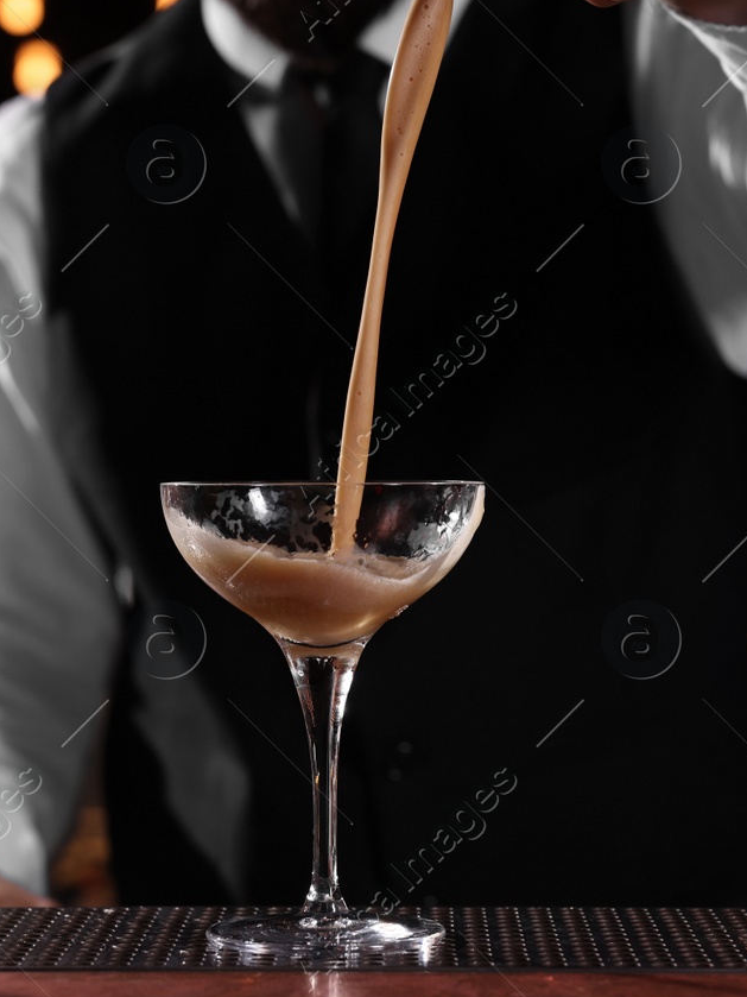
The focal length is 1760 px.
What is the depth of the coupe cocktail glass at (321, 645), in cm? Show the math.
Edge pixels: (321, 483), (321, 954)
Actual size: about 26.4 cm
Size in pixels = 954 - 483 = 471 px
Distance = focal length * actual size / size in pixels = 1760 * 26.4 / 471 = 98.6 cm
